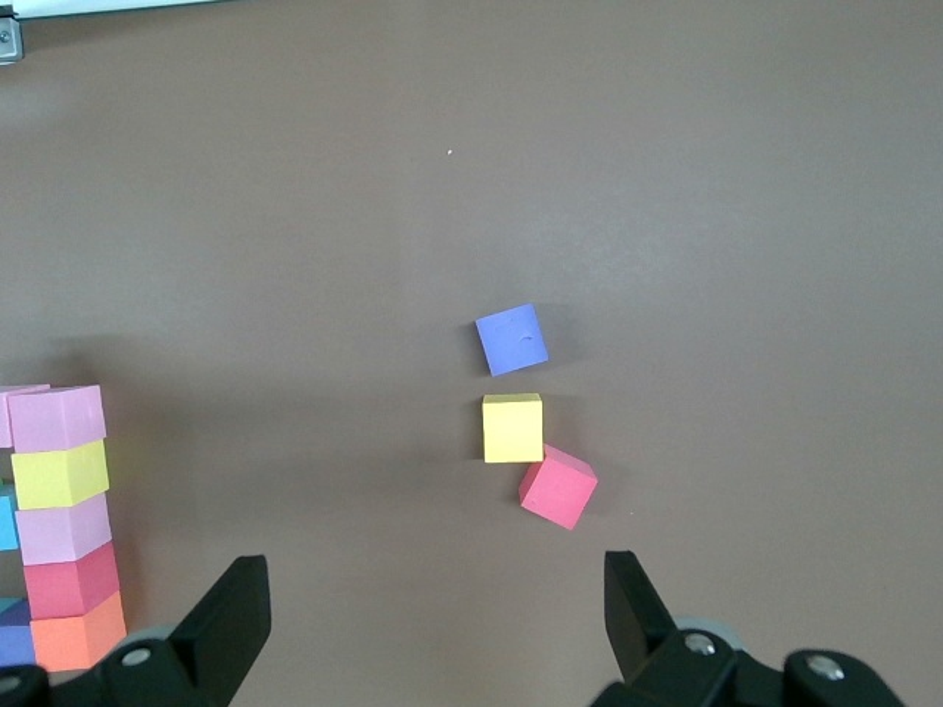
To centre the purple block @ (53, 533), which direction would be productive to pan, right or left? left
If this photo were printed on clear film and viewed from the front, would the purple block @ (53, 533) be on the left or right of the pink block @ (557, 485)? left
